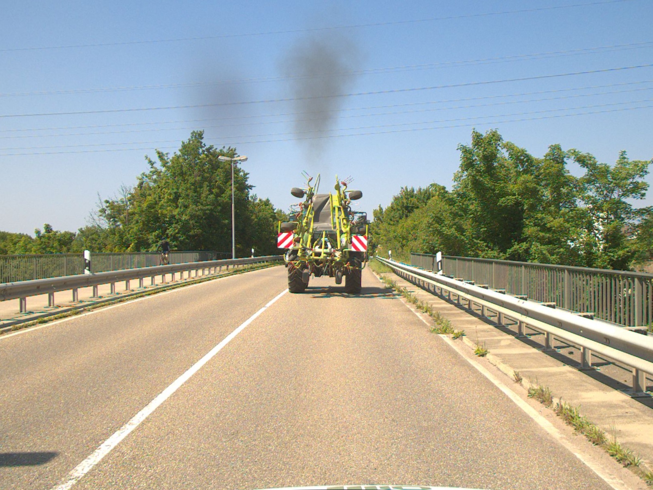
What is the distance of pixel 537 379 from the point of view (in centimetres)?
723

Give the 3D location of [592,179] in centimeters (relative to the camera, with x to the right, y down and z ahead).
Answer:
(980, -232, 2405)

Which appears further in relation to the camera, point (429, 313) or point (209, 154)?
point (209, 154)

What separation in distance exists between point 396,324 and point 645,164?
14.5 meters

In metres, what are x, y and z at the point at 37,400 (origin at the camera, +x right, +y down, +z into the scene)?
(-2.89, 1.48, 6.69)

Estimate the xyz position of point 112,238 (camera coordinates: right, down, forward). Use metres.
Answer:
(-15.23, -0.46, 47.22)

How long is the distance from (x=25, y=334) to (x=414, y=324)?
699 centimetres

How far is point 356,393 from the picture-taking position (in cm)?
687

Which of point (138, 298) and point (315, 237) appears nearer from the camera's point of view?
point (138, 298)

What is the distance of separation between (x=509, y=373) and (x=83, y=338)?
690cm

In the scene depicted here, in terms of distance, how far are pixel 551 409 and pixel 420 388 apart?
148 centimetres

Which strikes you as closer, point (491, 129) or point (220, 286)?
point (220, 286)

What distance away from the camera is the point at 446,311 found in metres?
14.5

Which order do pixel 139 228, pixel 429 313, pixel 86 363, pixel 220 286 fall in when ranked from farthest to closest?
pixel 139 228 > pixel 220 286 > pixel 429 313 > pixel 86 363

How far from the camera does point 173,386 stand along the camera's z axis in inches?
288

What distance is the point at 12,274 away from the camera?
70.5 ft

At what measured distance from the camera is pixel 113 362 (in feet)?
28.8

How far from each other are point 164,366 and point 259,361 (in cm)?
122

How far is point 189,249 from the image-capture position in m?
50.2

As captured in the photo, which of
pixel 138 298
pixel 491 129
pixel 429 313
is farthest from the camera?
pixel 491 129

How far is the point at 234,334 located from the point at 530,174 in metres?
15.6

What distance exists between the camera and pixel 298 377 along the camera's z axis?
307 inches

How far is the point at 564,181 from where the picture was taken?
76.7ft
